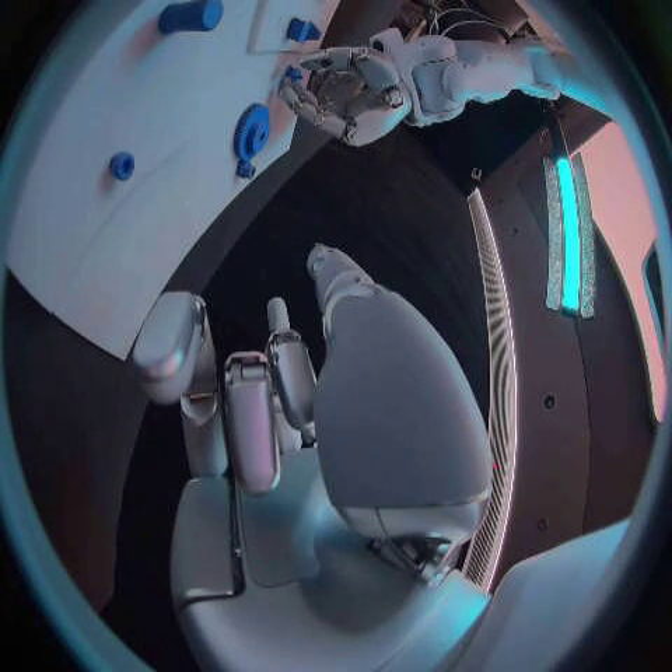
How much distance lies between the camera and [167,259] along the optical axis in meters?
0.152

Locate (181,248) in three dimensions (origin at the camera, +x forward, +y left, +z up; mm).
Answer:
(168, 173, 79)

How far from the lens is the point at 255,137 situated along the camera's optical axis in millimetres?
167

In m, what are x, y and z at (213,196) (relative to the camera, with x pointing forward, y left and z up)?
(0.181, 0.144, 0.135)

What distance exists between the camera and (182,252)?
174 mm

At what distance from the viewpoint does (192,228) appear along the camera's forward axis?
0.568 ft

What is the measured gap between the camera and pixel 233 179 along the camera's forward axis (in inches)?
7.87

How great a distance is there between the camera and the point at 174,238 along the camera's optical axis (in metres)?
0.149

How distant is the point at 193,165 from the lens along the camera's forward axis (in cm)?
12.5

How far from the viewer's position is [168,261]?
0.509 ft

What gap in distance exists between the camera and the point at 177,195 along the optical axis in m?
0.124
